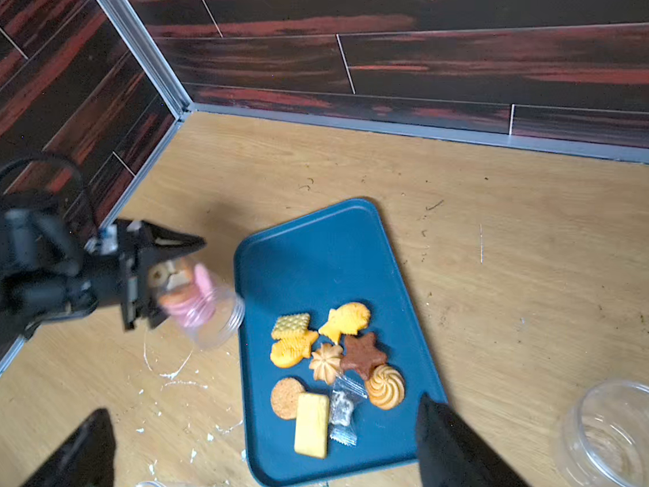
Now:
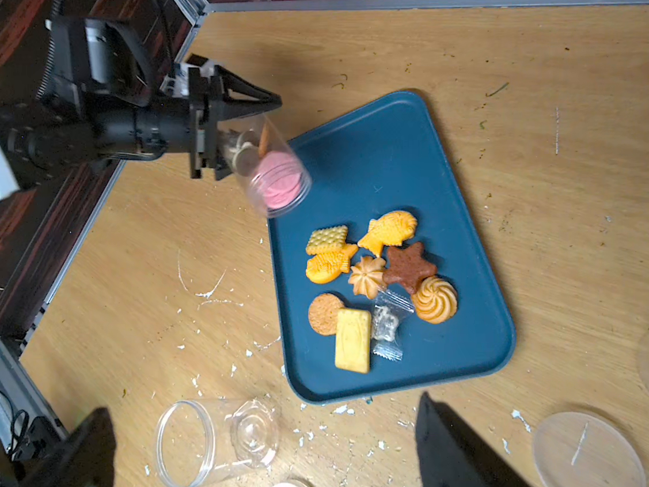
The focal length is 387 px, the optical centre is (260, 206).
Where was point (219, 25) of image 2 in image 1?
[201, 122]
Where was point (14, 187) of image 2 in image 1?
moved
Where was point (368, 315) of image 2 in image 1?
[326, 400]
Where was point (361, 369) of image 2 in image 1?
[319, 453]
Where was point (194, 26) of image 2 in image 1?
[177, 120]
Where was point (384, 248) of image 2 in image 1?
[342, 336]
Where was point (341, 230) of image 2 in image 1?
[304, 318]
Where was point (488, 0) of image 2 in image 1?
[426, 133]
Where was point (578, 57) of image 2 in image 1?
[494, 186]
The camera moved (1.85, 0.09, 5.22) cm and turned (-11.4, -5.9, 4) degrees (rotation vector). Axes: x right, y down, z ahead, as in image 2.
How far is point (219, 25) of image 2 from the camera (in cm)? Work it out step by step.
Match in image 1: (201, 122)
Lens distortion: small, but non-square pixels can throw off triangulation
Estimated depth ≈ 74.2 cm
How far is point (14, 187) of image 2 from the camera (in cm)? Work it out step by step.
Match in image 1: it moved, so can't triangulate
Estimated depth ≈ 33.9 cm
